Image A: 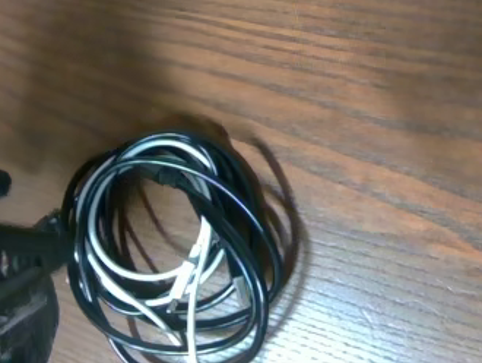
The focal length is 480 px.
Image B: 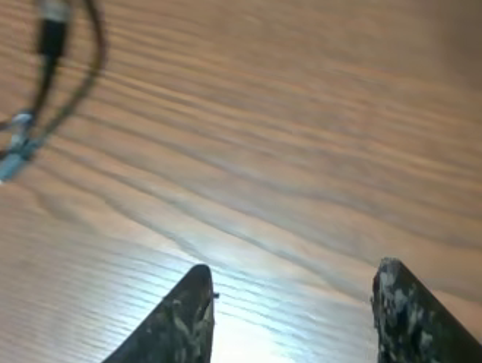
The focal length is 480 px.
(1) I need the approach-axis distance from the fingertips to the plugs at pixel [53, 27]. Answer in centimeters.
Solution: 21.4
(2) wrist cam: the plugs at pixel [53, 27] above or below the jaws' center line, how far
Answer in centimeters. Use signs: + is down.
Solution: -1.6
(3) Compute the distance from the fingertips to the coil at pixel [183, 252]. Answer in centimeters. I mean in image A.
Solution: 16.6
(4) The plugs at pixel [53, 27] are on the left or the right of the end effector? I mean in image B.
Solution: left
